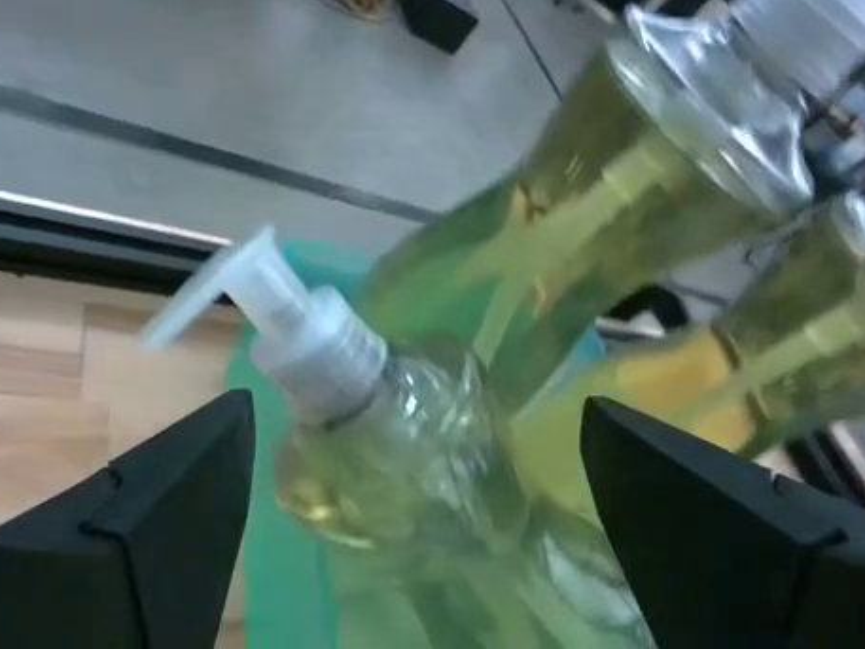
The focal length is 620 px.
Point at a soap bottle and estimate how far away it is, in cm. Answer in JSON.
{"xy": [661, 173], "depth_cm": 14.6}
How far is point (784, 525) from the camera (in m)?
0.063
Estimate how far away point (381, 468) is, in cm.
14.5
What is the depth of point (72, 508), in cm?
6.4
